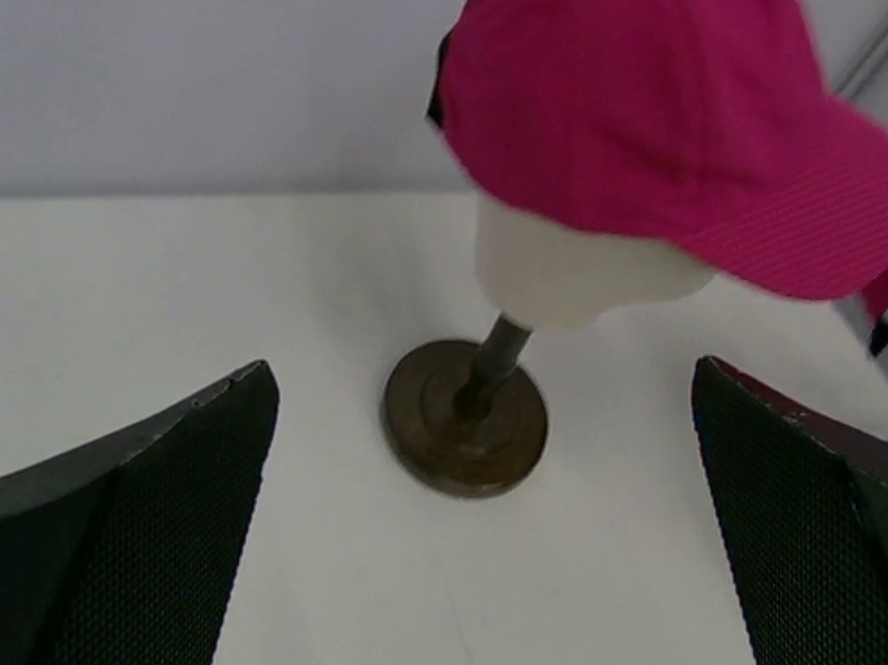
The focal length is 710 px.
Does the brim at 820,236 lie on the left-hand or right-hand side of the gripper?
right
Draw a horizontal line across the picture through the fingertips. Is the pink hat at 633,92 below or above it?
above
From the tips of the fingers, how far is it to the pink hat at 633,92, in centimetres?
17.7 cm
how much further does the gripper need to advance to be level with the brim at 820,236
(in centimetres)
14.7 cm
